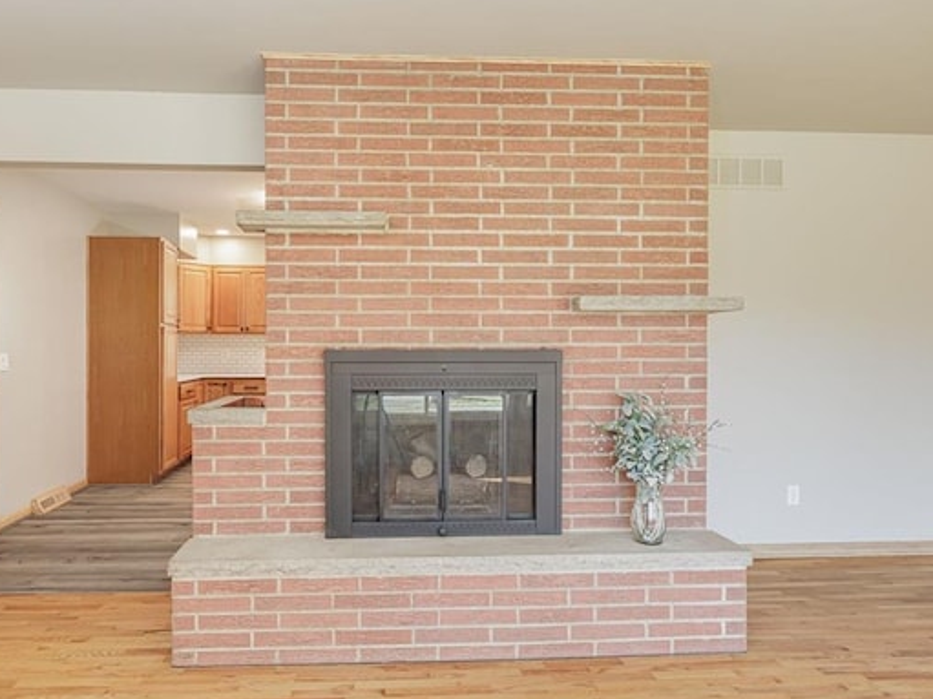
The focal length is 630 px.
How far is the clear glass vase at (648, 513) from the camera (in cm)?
249.8
